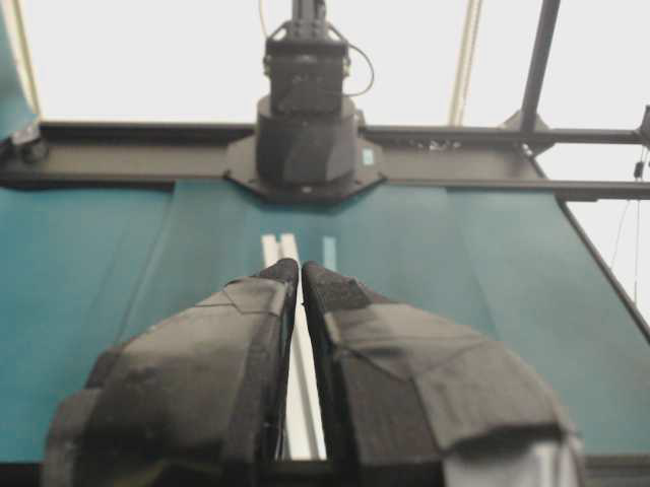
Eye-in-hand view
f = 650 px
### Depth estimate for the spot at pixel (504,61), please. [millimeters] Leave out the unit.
1303

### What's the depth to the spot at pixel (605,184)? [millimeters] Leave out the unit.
911

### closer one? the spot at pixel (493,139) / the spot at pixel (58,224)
spot at pixel (58,224)

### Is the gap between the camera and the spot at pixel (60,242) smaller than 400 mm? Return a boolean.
false

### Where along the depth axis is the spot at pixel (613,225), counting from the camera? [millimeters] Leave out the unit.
845

